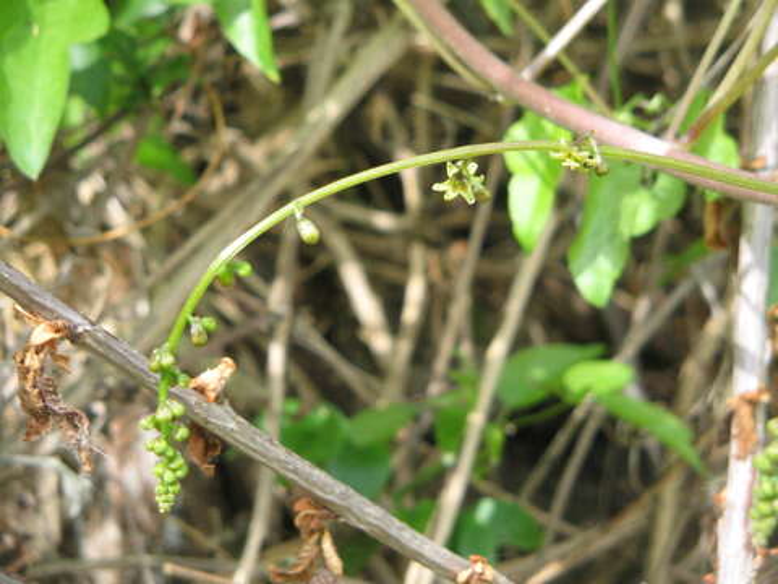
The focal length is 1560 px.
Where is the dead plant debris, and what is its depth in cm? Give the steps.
Location: (47, 390)
Opposite edges: (25, 310), (83, 471)
Size in pixels = sqrt((83 - 25)^2 + (471 - 310)^2) = 171 px
Real size: about 1.9 cm
Depth = focal length * real size / size in pixels = 1560 * 1.9 / 171 = 17.3 cm
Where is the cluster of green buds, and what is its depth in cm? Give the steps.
Location: (167, 430)
Opposite edges: (166, 344), (167, 511)
Size in pixels = sqrt((167 - 166)^2 + (511 - 344)^2) = 167 px
Real size: about 1.8 cm
Depth = focal length * real size / size in pixels = 1560 * 1.8 / 167 = 16.8 cm
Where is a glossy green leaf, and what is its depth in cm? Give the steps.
Location: (534, 174)
Opposite edges: (522, 247), (558, 90)
Size in pixels = sqrt((558 - 522)^2 + (247 - 90)^2) = 161 px
Real size: about 2.3 cm
Depth = focal length * real size / size in pixels = 1560 * 2.3 / 161 = 22.3 cm
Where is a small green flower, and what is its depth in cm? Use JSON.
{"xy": [581, 154], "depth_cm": 17.2}
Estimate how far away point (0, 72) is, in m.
0.204
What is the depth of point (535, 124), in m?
0.222
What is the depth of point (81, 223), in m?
0.289
